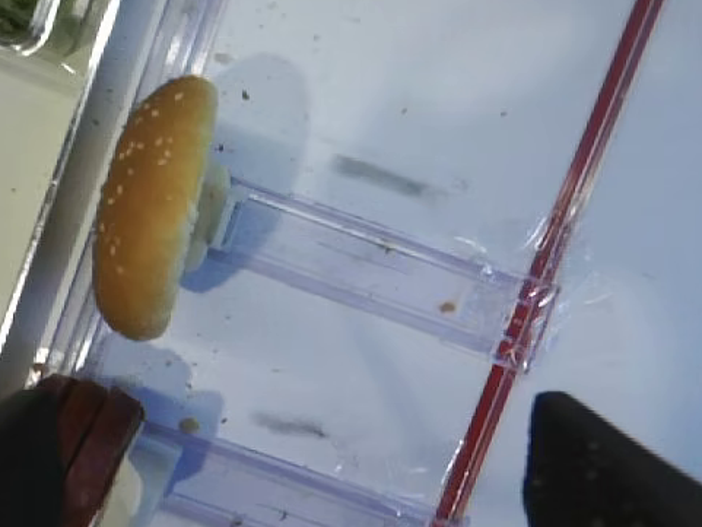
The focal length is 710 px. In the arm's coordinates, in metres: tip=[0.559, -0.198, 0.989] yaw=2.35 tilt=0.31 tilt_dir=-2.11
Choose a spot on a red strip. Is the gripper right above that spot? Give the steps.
Red strip: pixel (584, 168)
Spot straight below the gripper: (324, 296)
Error right in the image ≈ 0.104 m
Error up in the image ≈ 0.053 m
Image right, in the arm's axes = (cos(yaw), sin(yaw)) = (cos(2.35), sin(2.35)) = (-0.703, 0.711)
Image up, in the arm's axes = (-sin(yaw), cos(yaw)) = (-0.711, -0.703)
Move = error right × image right + error up × image up = 0.104 × (-0.703, 0.711) + 0.053 × (-0.711, -0.703) = (-0.111, 0.037) m
Goal = tip + move = (0.559, -0.198) + (-0.111, 0.037) = (0.448, -0.161) m
Distance to move = √((-0.111)² + 0.037²) = 0.117 m
Lined up (within 0.02 m)? 0.117 ≥ 0.02, so no
